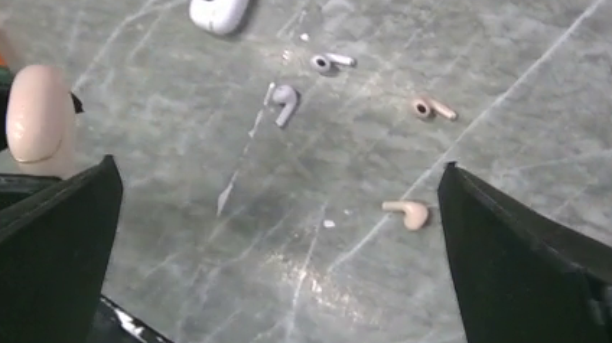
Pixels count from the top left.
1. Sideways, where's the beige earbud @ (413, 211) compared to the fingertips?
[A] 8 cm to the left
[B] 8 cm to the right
B
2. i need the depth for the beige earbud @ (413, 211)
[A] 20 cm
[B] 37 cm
B
